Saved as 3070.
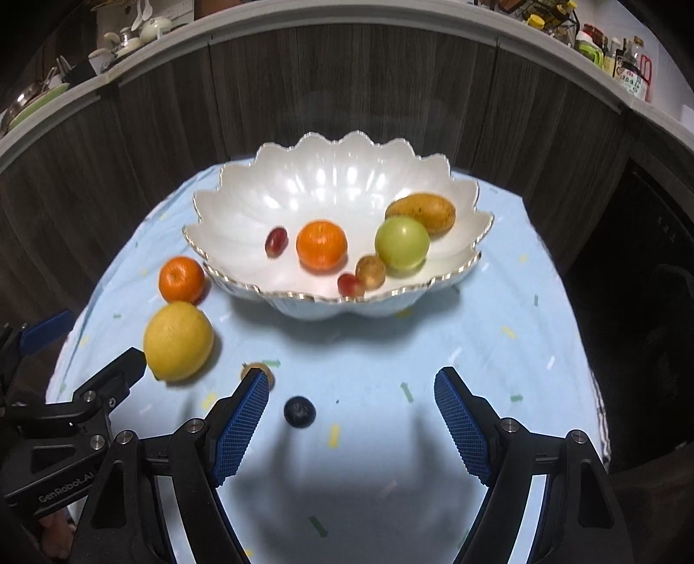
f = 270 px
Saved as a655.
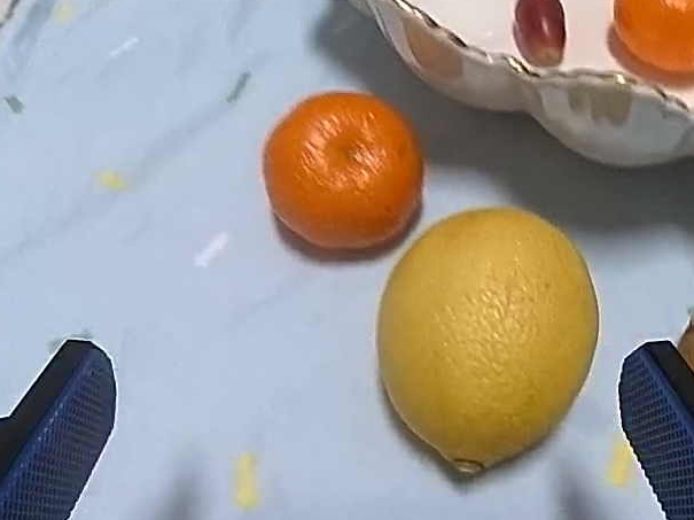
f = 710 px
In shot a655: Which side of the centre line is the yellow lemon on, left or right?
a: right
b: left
a
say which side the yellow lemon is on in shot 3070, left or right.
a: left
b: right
a
